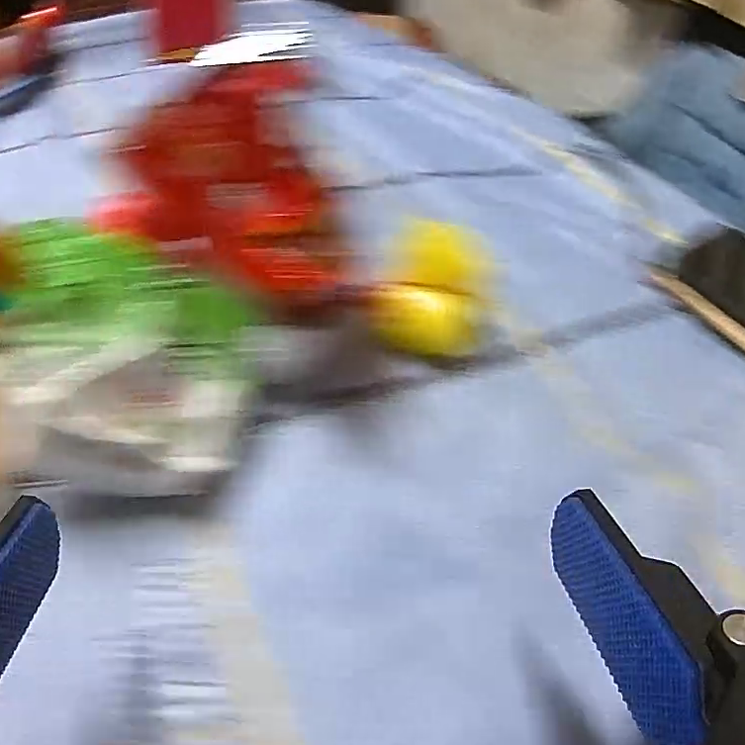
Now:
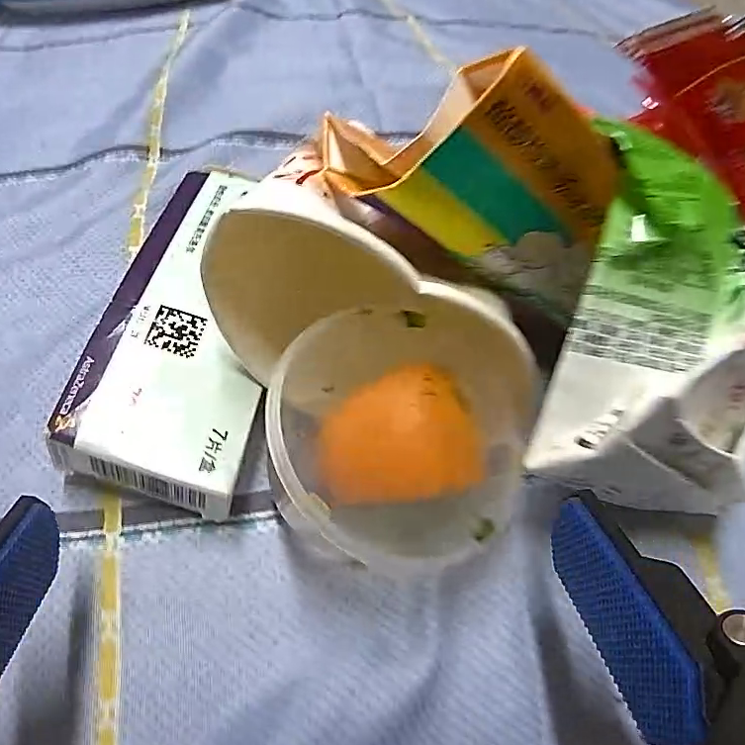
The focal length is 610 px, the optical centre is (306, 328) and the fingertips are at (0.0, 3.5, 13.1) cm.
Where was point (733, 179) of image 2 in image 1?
[200, 222]
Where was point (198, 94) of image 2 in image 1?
out of view
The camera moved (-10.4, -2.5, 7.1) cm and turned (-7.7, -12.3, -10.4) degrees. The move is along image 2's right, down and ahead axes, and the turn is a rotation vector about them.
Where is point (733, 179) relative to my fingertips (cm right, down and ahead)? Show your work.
Same point in image 1: (200, 222)
Lens distortion: too large to triangulate
Depth by eye ≈ 14.7 cm
Right of the camera ≈ 12.9 cm
Down from the camera ≈ -4.5 cm
From the fingertips = (right, down, depth) - fingertips = (12.9, -4.5, 14.7) - (0.0, 3.5, 13.1) = (12.9, -8.0, 1.6) cm
Between the fingers? no
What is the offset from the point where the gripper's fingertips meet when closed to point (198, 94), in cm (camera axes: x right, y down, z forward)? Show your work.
Same point in image 1: out of view, so can't triangulate
Depth by eye ≈ 27.7 cm
Right of the camera ≈ -5.2 cm
Down from the camera ≈ -11.3 cm
From the fingertips = (right, down, depth) - fingertips = (-5.2, -11.3, 27.7) - (0.0, 3.5, 13.1) = (-5.2, -14.8, 14.6) cm
Between the fingers? no
